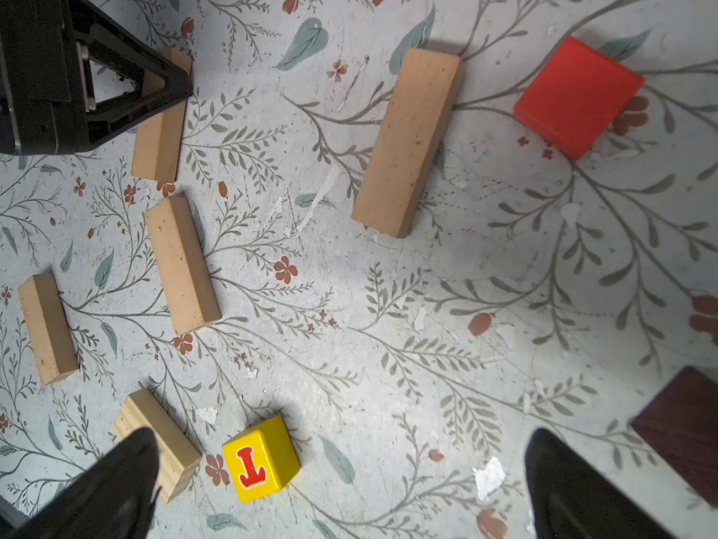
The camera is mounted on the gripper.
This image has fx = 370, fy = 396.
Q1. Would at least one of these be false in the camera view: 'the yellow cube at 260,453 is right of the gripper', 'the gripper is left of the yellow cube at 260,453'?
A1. yes

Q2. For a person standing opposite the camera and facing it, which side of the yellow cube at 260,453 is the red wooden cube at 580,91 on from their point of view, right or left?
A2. left

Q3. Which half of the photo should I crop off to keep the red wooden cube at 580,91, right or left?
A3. left

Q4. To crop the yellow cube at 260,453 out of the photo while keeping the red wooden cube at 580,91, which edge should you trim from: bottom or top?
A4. bottom

